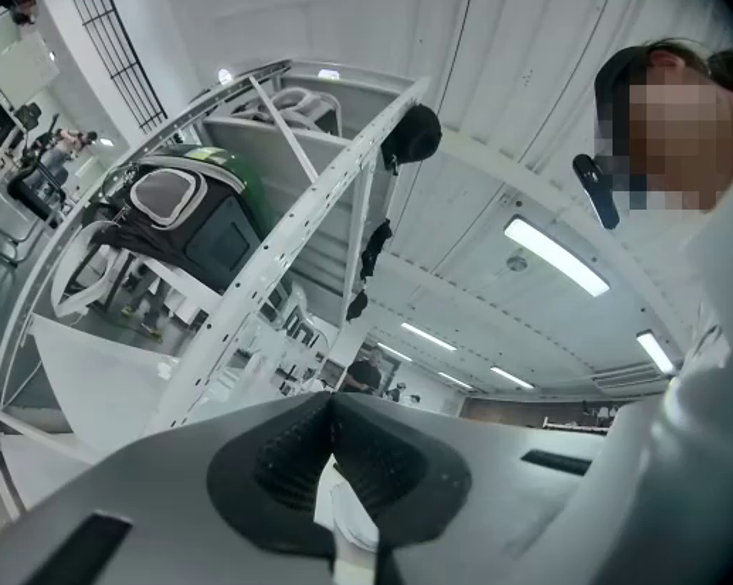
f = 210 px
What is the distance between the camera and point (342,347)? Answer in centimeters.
About 528.9 centimeters.
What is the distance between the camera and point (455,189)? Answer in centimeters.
About 187.0 centimeters.
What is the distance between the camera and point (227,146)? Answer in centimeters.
About 51.1 centimeters.
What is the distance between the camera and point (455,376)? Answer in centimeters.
About 534.5 centimeters.
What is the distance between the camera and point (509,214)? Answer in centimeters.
About 182.1 centimeters.
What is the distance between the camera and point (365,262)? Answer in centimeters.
About 123.9 centimeters.
